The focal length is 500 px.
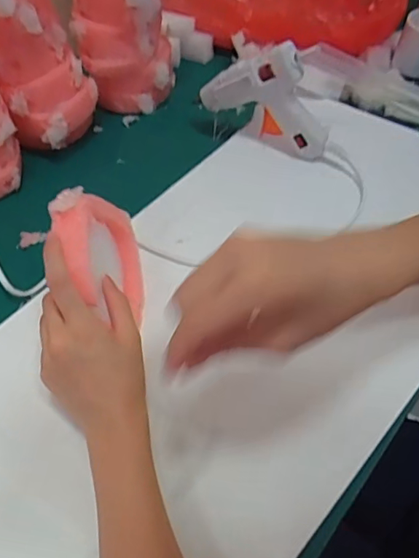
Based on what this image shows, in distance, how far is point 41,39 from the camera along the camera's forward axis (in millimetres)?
508

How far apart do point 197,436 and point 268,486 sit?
6.0 centimetres

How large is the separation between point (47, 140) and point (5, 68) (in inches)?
3.11

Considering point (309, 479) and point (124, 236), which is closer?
point (309, 479)

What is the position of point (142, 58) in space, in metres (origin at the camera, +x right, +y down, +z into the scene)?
(-0.080, -0.248, 0.592)

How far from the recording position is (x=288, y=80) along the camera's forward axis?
51.2 cm

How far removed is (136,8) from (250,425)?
421mm

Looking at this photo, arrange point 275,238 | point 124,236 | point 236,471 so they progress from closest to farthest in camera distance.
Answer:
1. point 275,238
2. point 236,471
3. point 124,236

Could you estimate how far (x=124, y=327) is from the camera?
1.144 feet

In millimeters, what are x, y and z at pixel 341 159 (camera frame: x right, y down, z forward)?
(129, -116, 526)

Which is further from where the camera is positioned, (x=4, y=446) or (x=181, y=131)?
(x=181, y=131)

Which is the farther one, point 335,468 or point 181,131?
point 181,131

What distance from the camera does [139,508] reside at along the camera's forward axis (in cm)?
29.3

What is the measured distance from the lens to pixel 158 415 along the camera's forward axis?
355 millimetres

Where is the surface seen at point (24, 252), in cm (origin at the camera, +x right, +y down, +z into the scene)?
(-18.6, -2.5, 48.7)

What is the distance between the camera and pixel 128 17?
0.554m

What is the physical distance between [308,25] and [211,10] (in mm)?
138

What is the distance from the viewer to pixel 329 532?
0.325m

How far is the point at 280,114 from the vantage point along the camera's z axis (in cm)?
53.2

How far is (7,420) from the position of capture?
1.192 feet

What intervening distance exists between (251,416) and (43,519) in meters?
0.167

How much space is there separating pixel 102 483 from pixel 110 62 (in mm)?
465

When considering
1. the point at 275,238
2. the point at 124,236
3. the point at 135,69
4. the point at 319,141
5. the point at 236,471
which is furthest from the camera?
the point at 135,69
